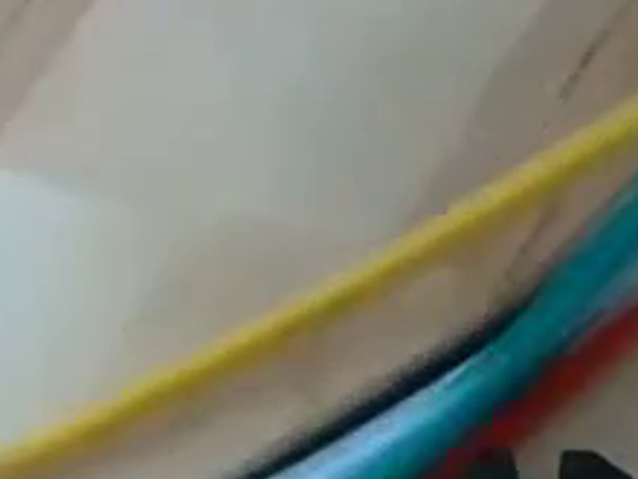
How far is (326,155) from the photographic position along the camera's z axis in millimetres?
147

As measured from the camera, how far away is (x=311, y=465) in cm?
11.7

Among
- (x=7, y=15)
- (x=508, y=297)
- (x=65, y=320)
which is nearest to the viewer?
(x=508, y=297)

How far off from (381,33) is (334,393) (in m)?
0.064

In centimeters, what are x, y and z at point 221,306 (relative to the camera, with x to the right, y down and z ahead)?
(-1.4, 1.0, 13.9)

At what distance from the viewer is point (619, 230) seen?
0.393ft

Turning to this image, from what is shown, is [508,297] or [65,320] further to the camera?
[65,320]

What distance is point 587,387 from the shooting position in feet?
0.367

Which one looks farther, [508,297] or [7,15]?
[7,15]

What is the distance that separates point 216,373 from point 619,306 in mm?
55

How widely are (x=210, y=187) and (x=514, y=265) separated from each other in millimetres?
54

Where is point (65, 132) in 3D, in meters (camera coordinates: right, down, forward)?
(-0.043, -0.018, 0.173)

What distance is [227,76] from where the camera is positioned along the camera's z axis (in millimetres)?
164

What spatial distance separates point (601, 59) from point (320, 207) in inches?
1.87

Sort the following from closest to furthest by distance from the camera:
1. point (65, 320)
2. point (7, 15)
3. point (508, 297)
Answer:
point (508, 297)
point (65, 320)
point (7, 15)

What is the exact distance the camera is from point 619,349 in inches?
4.44

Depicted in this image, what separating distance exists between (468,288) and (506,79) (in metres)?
0.037

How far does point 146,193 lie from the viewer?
0.160m

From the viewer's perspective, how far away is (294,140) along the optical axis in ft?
0.495

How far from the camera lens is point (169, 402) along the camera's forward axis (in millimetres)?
136

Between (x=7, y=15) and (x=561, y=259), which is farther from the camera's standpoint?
(x=7, y=15)

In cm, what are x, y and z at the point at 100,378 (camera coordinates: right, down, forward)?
(-3.2, 2.1, 14.3)
